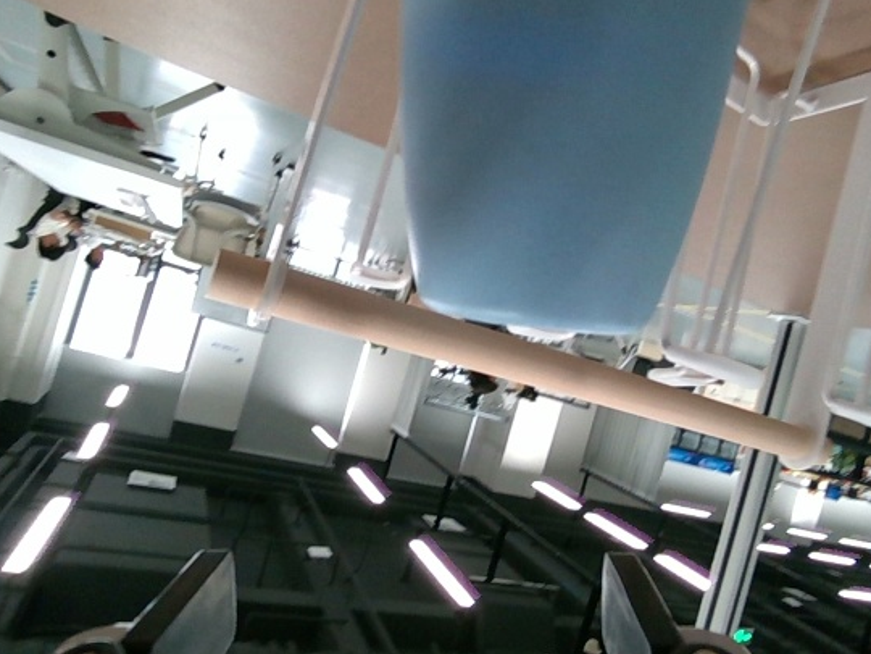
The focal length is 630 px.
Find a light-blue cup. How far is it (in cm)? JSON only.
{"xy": [578, 126], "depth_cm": 15.9}
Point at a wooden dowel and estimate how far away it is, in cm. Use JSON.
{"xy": [425, 333], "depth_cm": 18.3}
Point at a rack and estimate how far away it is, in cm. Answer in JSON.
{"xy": [860, 239], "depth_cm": 25.8}
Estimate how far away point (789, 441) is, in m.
0.25
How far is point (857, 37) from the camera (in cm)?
25.7
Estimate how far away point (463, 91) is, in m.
0.17
